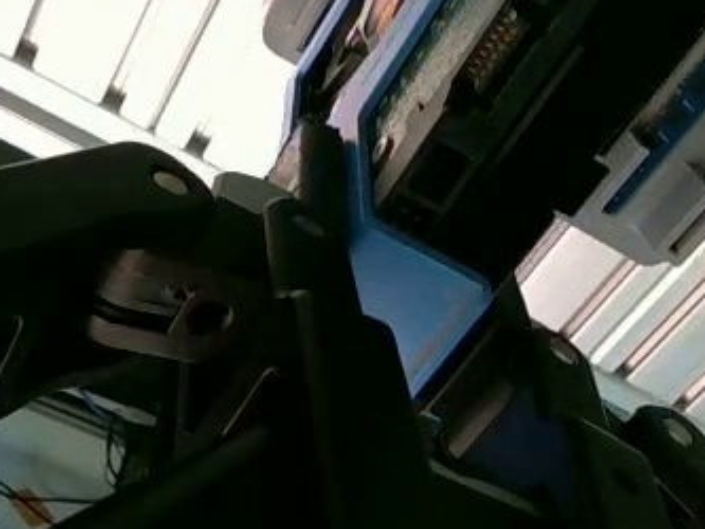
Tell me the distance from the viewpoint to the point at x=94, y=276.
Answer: 10.1 centimetres
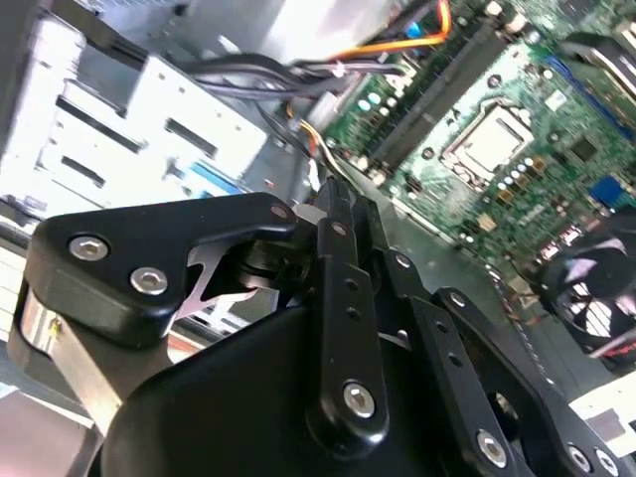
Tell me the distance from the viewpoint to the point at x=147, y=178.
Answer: 20.6 centimetres
